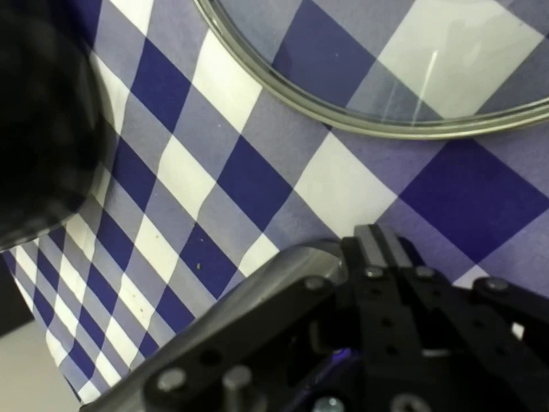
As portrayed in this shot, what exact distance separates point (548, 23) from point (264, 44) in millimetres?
124

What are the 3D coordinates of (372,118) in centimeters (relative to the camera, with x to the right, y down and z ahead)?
(4.4, -4.0, 18.9)

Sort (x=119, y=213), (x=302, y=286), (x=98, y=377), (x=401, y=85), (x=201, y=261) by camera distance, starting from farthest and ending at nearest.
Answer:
(x=98, y=377), (x=119, y=213), (x=201, y=261), (x=401, y=85), (x=302, y=286)

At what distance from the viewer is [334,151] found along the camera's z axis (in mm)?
209

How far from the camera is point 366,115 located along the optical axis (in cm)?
19.1

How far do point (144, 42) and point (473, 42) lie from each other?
0.197 meters

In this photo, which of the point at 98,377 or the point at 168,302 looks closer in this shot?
the point at 168,302

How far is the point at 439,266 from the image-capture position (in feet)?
0.638

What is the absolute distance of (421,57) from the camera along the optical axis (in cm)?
16.7

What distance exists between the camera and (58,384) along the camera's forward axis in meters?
0.883

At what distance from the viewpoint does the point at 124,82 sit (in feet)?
0.964

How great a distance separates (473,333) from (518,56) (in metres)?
0.107

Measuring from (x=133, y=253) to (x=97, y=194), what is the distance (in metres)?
0.060

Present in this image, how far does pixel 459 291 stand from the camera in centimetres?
12.2

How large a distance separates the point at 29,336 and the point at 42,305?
0.480 meters

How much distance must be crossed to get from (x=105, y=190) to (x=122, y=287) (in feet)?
0.330

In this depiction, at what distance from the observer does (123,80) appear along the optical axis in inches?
11.58

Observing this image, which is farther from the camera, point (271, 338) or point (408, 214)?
point (408, 214)

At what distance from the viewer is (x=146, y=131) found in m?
0.298

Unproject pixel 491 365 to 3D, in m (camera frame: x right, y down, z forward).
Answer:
(0.045, 0.033, 0.084)

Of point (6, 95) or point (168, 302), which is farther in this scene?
point (168, 302)

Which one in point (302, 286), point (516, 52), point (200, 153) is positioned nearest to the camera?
point (302, 286)

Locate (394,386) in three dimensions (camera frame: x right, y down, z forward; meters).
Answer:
(0.022, 0.033, 0.075)
